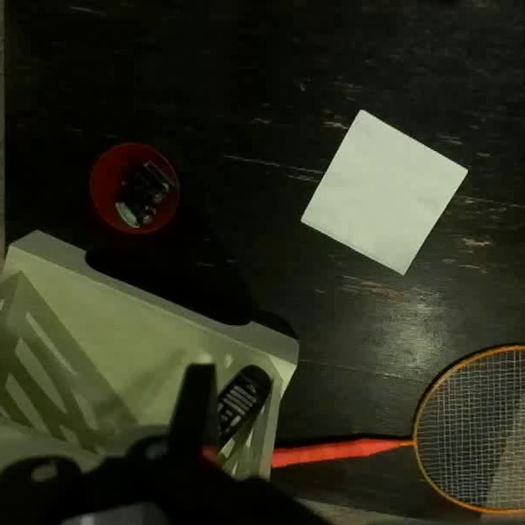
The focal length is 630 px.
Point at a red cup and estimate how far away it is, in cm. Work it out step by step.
Location: (105, 185)
Opposite edges: (134, 142), (134, 234)
Size in pixels = 234 - 142 = 92 px
Real size ≈ 12.4 cm
Depth = focal length × real size / size in pixels = 630 × 12.4 / 92 = 84.9 cm
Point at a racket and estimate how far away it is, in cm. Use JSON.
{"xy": [490, 423], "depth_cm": 97.9}
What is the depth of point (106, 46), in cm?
83.3
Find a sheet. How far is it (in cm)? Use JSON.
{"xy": [384, 191], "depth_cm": 86.4}
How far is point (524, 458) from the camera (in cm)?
100.5
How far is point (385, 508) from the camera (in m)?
1.045
